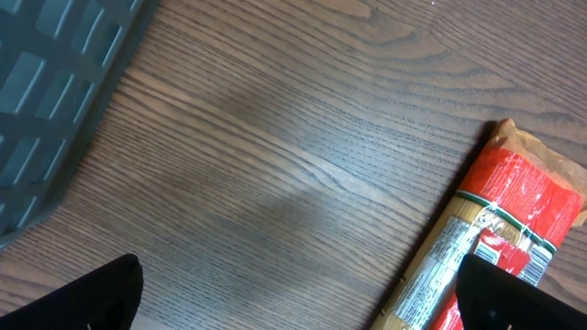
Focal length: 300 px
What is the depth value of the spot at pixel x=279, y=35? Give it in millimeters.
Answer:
223 millimeters.
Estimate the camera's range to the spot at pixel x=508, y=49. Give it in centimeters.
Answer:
23.6 centimeters from the camera.
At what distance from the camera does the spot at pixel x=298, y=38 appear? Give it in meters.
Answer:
Approximately 0.224 meters.
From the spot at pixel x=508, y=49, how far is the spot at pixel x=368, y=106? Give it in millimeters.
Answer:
I'd say 125 millimeters.
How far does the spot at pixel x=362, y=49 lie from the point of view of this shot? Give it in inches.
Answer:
Close to 9.0 inches.
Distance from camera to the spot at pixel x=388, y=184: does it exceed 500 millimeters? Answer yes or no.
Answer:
No
